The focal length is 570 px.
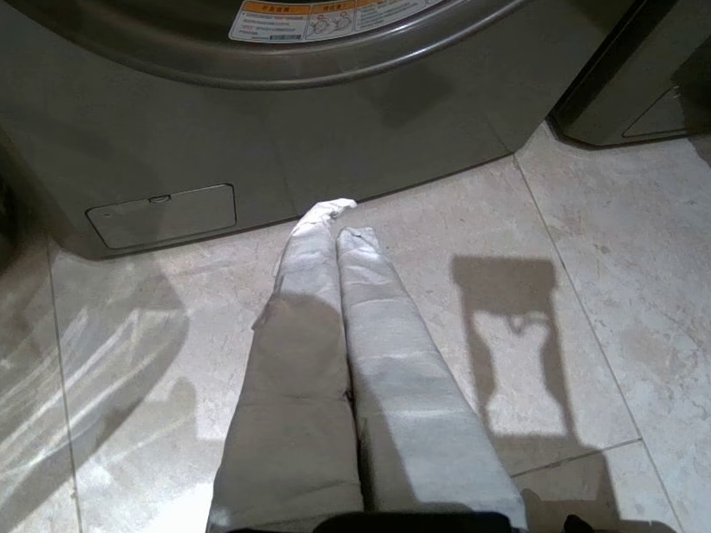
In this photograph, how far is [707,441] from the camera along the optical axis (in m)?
0.738

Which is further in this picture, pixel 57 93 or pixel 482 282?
pixel 482 282

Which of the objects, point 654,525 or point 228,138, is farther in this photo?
point 654,525

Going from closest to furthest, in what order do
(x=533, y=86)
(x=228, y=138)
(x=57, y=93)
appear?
1. (x=57, y=93)
2. (x=228, y=138)
3. (x=533, y=86)

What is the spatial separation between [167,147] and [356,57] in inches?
7.69

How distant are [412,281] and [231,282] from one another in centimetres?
22.7

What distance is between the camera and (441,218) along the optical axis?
0.767 meters

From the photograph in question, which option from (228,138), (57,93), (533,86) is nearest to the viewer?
(57,93)

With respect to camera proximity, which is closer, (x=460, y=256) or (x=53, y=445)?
(x=53, y=445)

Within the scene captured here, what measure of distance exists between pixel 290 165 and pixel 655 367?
1.718ft

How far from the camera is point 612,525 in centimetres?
66.3

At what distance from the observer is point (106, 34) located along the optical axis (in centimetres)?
39.9

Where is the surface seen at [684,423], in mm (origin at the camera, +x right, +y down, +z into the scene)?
(394, 191, 739)

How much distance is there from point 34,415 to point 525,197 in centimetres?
69.0

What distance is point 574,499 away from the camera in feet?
2.156

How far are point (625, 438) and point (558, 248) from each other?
24.6cm

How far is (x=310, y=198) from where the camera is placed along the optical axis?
27.71 inches

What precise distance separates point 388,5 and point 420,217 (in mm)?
337

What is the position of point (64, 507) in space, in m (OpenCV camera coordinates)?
(-0.317, 0.264, 0.577)

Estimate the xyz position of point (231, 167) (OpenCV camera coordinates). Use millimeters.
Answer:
(-133, -106, 593)

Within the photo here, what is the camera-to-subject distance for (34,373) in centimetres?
62.5

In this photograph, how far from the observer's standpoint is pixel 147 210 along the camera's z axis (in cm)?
61.4

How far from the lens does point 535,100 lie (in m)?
0.702
